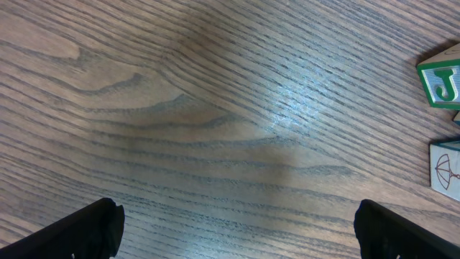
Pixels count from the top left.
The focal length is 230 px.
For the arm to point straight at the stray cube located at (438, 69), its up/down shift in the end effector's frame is 4.6 cm up.
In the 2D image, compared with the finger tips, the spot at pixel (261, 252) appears lower.
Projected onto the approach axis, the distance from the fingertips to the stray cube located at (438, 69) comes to 5.7 cm.
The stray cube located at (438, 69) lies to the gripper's right.
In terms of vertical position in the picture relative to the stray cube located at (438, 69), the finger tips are further down.
